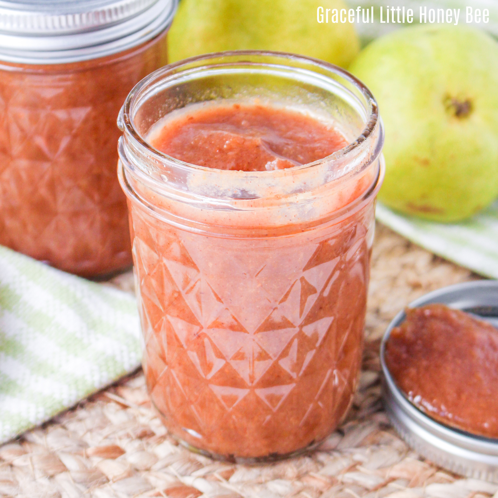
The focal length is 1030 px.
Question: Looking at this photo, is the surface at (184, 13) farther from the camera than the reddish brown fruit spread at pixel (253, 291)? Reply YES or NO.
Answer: YES.

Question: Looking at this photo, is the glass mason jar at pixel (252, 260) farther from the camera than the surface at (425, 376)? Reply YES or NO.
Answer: NO.

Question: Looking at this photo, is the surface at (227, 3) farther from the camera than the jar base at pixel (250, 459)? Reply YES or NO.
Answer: YES.

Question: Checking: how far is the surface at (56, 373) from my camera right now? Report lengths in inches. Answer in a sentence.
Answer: Along the camera's viewing axis, the surface at (56, 373) is 12.6 in out.

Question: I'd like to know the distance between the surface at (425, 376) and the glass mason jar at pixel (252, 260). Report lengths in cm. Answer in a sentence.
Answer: The glass mason jar at pixel (252, 260) lies at a distance from the surface at (425, 376) of about 7.8 cm.

